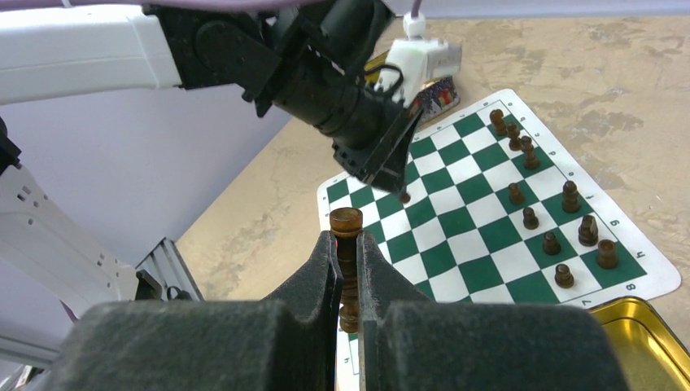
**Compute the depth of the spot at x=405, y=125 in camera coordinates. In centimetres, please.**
around 34 cm

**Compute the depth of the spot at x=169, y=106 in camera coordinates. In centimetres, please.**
around 66 cm

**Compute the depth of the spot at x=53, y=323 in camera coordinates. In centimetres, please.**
around 68 cm

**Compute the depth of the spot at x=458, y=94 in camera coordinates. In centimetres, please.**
around 56 cm

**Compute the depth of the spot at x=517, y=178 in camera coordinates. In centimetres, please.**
around 42 cm

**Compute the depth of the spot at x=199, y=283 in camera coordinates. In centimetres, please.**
around 62 cm

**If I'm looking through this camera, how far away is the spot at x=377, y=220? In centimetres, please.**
around 49 cm

